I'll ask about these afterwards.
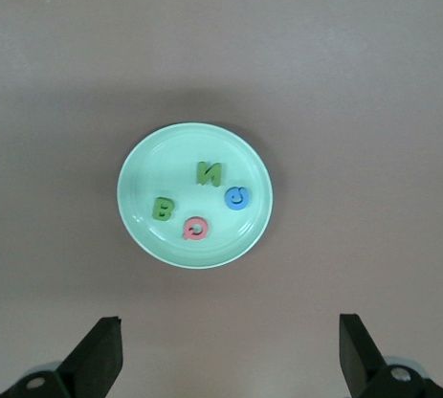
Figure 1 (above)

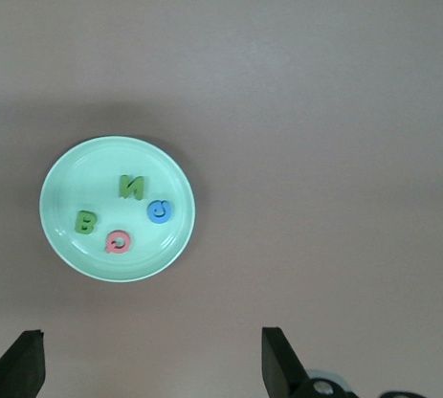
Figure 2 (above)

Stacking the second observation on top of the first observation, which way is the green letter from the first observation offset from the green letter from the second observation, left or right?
right
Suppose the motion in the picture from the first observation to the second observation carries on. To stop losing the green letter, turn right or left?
left
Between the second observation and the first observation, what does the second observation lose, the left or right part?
left
